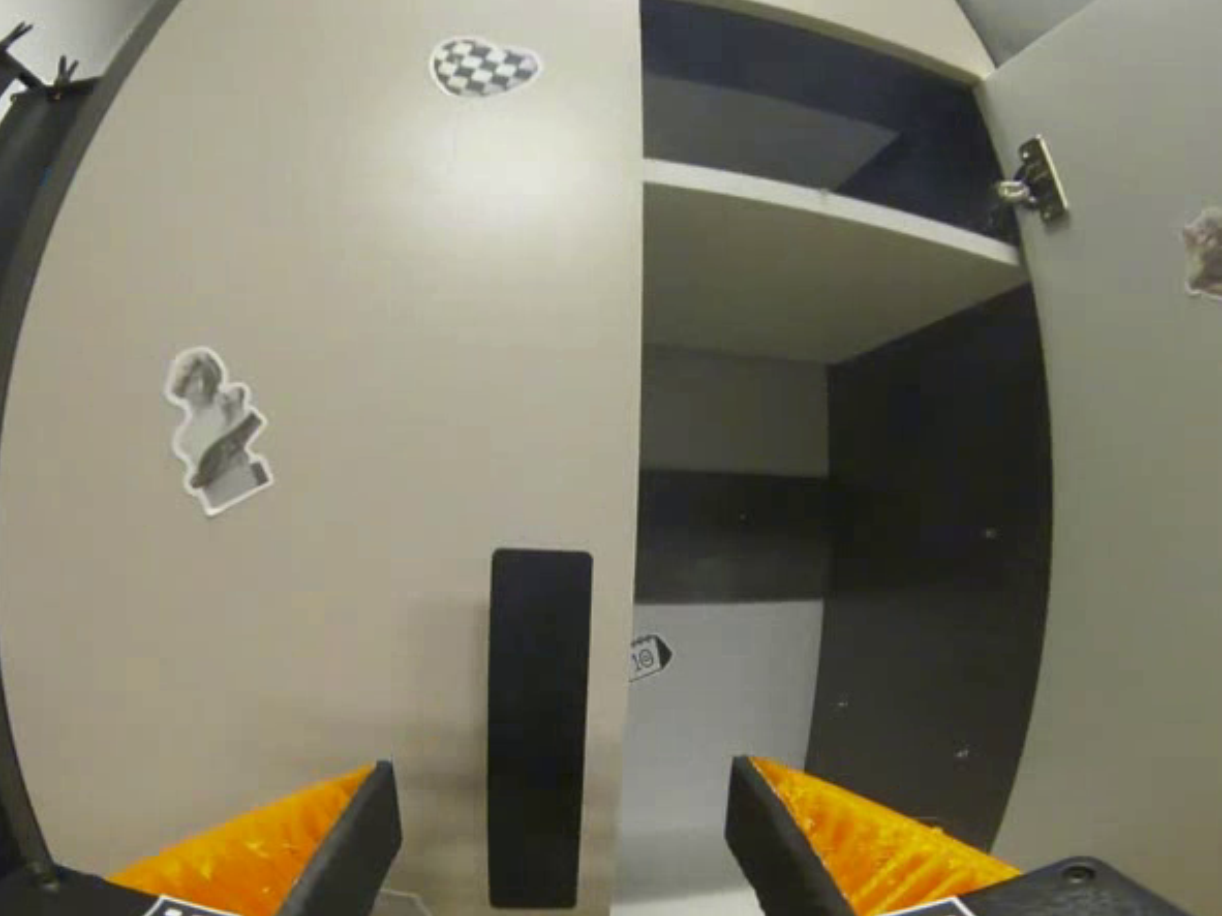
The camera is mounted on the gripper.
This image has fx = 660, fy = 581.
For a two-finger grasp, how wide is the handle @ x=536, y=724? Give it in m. 0.029 m
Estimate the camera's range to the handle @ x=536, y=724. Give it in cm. 18.2 cm
